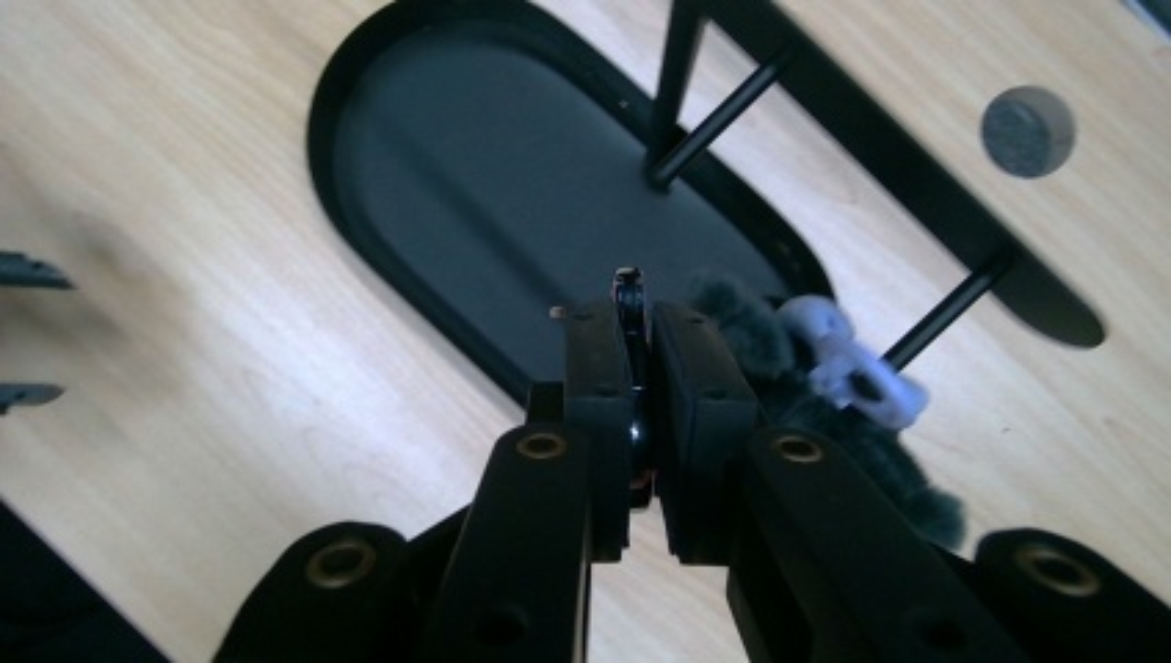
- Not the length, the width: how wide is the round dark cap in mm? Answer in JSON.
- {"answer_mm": 50}
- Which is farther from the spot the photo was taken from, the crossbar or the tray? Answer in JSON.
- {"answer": "tray"}
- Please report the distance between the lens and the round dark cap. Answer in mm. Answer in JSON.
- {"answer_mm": 318}
